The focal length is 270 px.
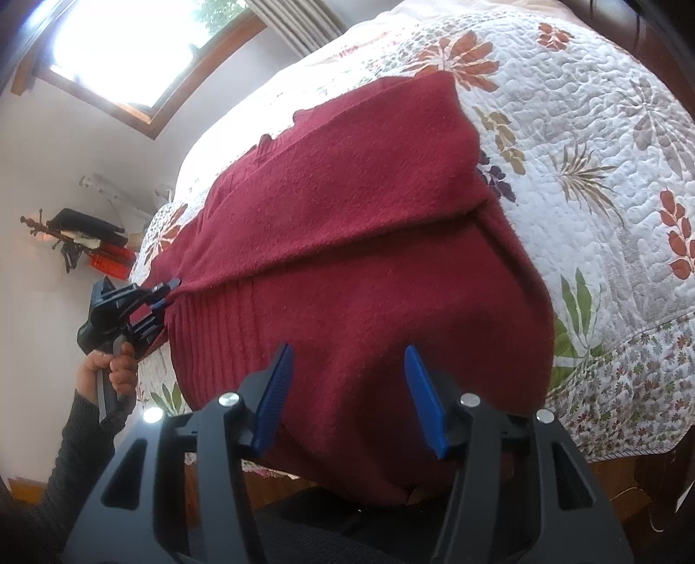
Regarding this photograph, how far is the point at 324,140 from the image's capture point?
250 mm

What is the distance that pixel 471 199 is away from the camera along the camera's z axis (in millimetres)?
187

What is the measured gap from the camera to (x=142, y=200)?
2008mm

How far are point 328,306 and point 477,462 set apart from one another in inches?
6.64

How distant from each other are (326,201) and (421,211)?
0.086 metres

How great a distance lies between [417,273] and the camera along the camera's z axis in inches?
7.41

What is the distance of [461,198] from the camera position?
190 millimetres

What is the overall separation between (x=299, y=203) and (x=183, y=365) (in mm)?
292

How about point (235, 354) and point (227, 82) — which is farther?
point (227, 82)

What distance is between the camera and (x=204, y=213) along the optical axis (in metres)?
0.379

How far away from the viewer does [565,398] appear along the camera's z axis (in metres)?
0.160

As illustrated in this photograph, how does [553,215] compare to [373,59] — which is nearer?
[553,215]

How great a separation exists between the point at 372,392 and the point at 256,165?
0.998 ft

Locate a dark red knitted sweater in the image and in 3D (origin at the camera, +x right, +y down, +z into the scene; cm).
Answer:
(356, 243), at (0.5, -3.4, 21.2)

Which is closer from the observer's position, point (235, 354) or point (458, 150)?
point (458, 150)

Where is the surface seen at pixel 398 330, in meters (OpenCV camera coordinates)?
(0.033, 0.031, 0.180)

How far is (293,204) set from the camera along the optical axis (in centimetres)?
24.8

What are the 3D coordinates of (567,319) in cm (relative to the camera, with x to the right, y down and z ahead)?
(17.9, 2.9, 16.4)
